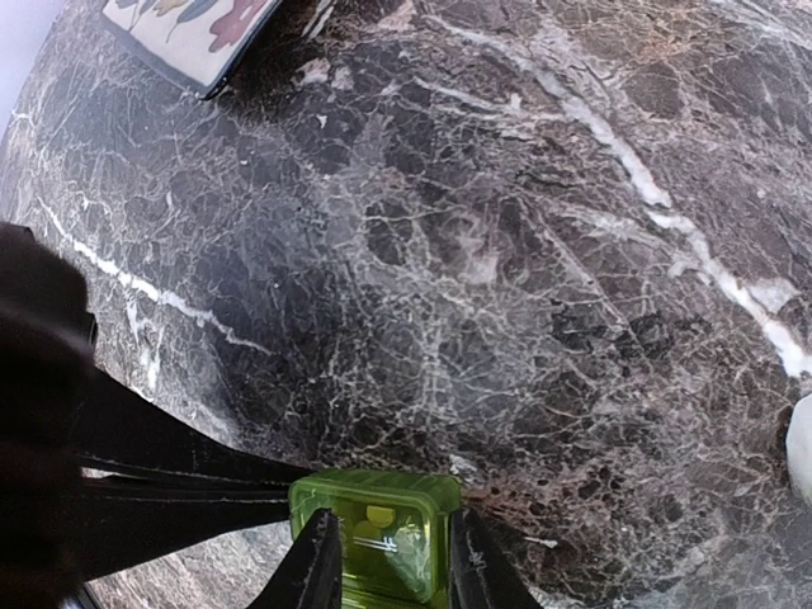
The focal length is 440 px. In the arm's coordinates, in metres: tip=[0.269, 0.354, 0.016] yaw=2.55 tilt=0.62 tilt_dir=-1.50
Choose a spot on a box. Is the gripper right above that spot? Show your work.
Box: pixel (377, 530)
Spot straight below the gripper: (395, 526)
Offset right in the picture ~ 0.000 m
Offset up in the picture ~ 0.002 m
Picture right, in the arm's axes = (cos(yaw), sin(yaw)) = (cos(2.55), sin(2.55)) = (-0.830, 0.558)
Picture up, in the arm's axes = (-sin(yaw), cos(yaw)) = (-0.558, -0.830)
Move = offset right * picture right + offset up * picture up = 0.000 * (-0.830, 0.558) + 0.002 * (-0.558, -0.830) = (-0.001, -0.002) m
Target = tip + move = (0.269, 0.354) + (-0.001, -0.002) = (0.268, 0.352) m
Length of the move = sqrt((-0.001)**2 + (-0.002)**2) = 0.002 m
Lined up (within 0.02 m)? 0.002 < 0.02, so yes
